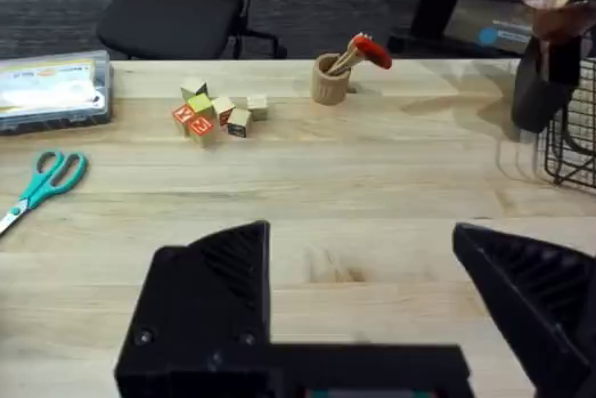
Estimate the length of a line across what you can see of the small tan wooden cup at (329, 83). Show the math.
Actual span ≈ 7.9 cm
Edge pixels: (328, 104), (333, 53)
Apparent span = √((333 - 328)² + (104 - 53)²) = 51 px
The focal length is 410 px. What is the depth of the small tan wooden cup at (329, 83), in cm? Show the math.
Depth = focal length · actual span / apparent span = 410 · 7.9 / 51 = 63.5 cm
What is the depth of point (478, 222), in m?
0.578
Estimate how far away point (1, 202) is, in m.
0.598
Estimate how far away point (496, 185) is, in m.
0.610
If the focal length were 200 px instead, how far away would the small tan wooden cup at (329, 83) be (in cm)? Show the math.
Depth = focal length · actual span / apparent span = 200 · 7.9 / 51 = 31.0 cm
